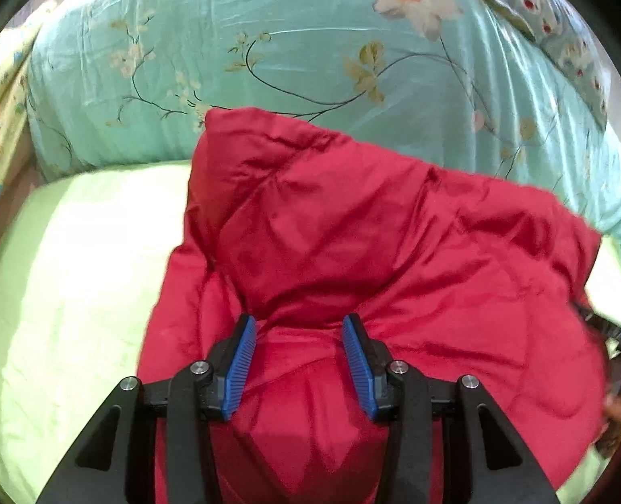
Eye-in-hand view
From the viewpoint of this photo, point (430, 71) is 0.182 m away.
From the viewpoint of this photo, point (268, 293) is 0.121 m away.
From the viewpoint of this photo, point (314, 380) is 0.099 m away.
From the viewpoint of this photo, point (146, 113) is 0.202 m away.
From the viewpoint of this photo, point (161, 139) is 0.233 m away.
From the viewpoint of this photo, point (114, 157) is 0.238 m away.
